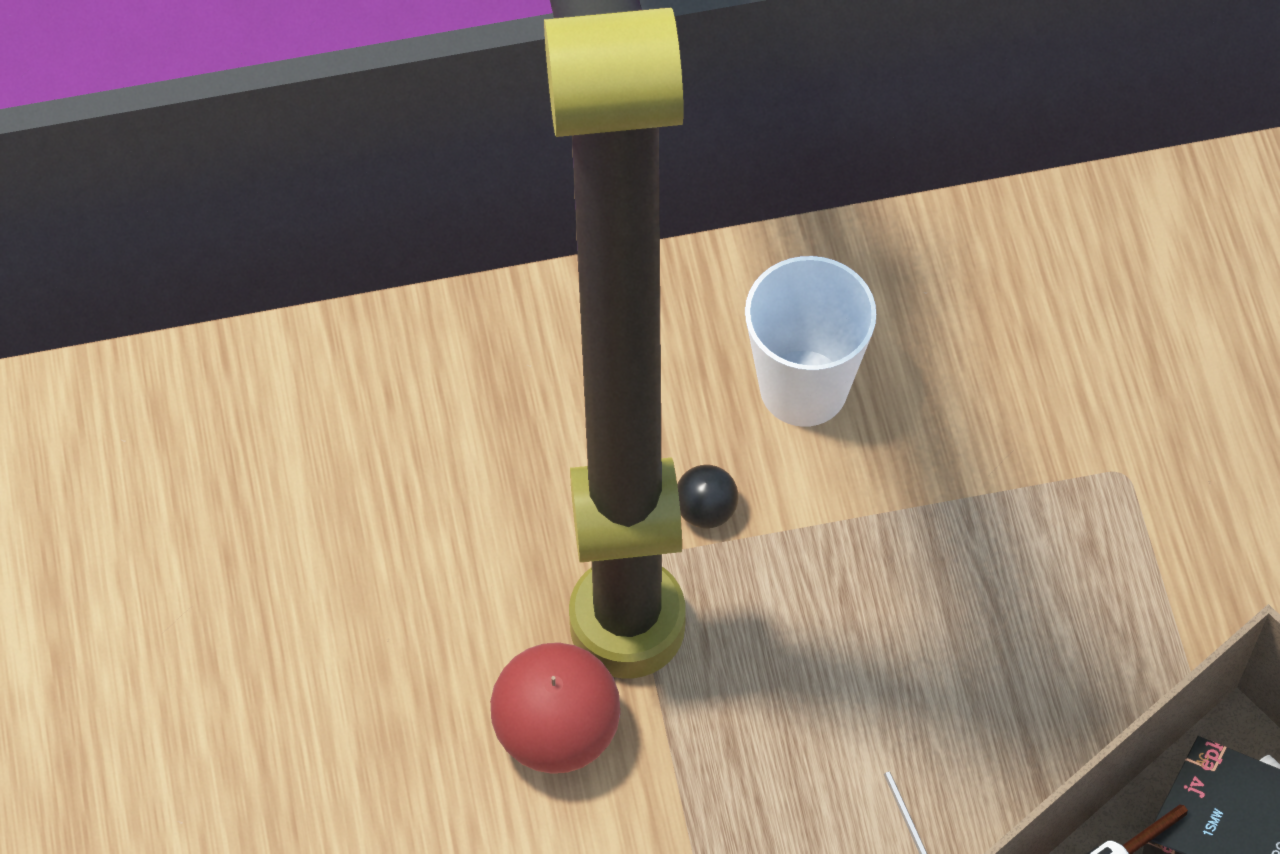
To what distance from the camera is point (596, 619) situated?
2.009m

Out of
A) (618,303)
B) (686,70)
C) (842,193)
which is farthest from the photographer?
(842,193)

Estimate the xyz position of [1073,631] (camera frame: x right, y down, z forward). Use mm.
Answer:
(286, 135, 2042)

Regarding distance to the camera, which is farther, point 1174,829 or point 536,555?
point 536,555

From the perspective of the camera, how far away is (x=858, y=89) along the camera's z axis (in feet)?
7.421

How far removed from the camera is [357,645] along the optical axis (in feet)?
6.690

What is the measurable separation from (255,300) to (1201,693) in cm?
80.1

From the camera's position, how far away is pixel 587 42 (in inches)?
59.00

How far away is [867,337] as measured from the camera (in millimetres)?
2027

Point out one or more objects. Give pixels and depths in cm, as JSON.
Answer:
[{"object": "ball", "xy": [707, 496], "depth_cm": 204.4}]

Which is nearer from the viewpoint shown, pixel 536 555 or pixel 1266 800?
pixel 1266 800

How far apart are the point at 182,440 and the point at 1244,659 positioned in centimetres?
72.4

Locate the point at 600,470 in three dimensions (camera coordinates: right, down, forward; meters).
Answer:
(-0.023, 0.025, 1.816)

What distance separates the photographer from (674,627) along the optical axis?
200.6 cm

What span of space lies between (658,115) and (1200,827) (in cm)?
64.4

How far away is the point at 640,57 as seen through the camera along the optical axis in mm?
1497

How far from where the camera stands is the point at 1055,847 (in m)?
1.968

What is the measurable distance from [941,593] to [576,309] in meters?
0.327
